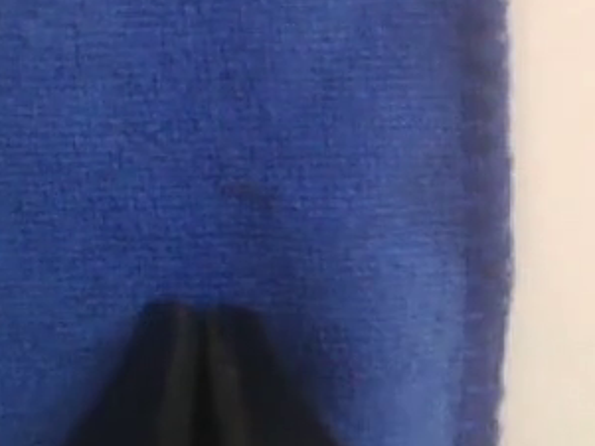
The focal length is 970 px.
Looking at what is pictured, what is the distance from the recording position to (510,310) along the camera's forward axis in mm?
125

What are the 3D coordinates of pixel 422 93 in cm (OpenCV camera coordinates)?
(1.4, -1.5, 11.2)

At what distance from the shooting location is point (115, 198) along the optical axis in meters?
0.110

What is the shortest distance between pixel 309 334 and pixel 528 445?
1.34 inches

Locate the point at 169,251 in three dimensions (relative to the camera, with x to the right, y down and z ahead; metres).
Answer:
(-0.015, 0.003, 0.113)

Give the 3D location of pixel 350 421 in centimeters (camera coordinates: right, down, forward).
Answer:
(0.6, 2.3, 12.0)

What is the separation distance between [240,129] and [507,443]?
54 millimetres

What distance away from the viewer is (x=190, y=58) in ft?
0.352

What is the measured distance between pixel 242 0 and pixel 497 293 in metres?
0.046

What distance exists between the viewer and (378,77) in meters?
0.110

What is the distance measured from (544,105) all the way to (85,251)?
0.057 metres

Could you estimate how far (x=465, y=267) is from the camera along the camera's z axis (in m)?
0.118

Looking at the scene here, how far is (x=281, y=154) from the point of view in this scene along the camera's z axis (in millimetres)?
111

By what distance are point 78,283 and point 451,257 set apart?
0.044m

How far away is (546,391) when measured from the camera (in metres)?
0.129

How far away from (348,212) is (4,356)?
4.4 cm

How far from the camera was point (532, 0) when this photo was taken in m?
0.115

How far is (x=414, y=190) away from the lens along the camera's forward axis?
0.374 ft
